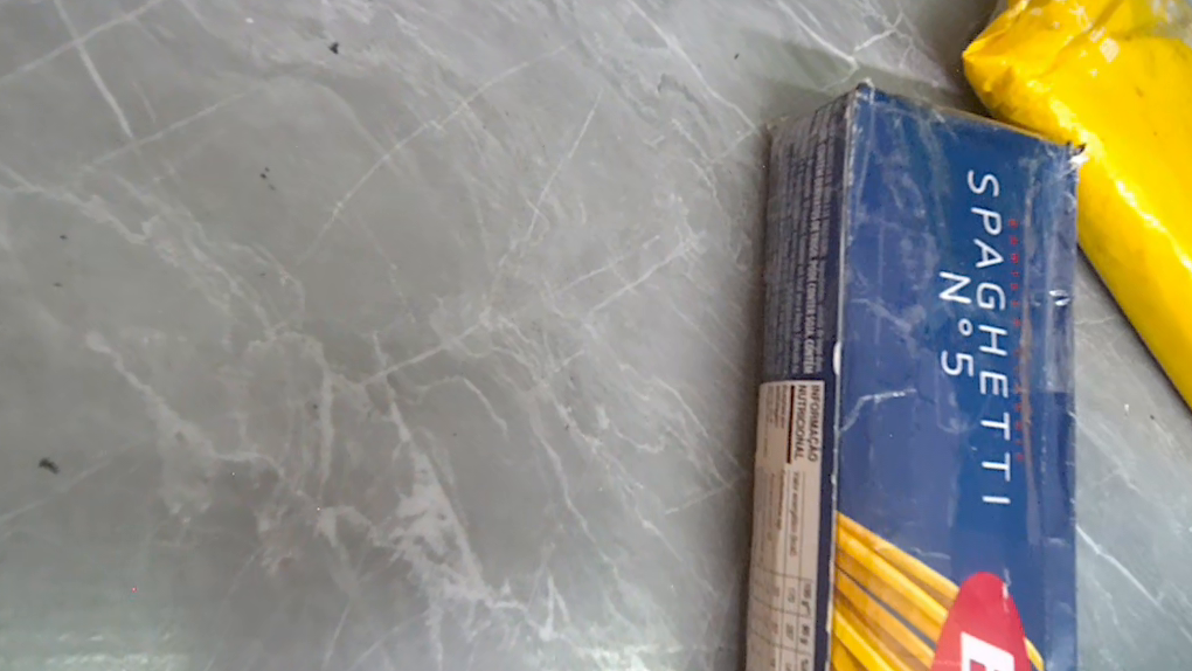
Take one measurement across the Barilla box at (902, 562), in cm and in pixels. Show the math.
Actual size ≈ 6.9 cm
Endpoints: (751, 555), (1073, 572)
Size in pixels = √((1073 − 751)² + (572 − 555)²) = 322 px
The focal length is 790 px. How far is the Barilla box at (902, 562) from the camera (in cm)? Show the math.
Depth = focal length × actual size / size in pixels = 790 × 6.9 / 322 = 16.9 cm
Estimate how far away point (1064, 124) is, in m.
0.196
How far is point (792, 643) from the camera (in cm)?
16.0
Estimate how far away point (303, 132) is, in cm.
16.0
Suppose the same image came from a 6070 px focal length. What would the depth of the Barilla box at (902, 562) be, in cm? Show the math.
Depth = focal length × actual size / size in pixels = 6070 × 6.9 / 322 = 130.1 cm
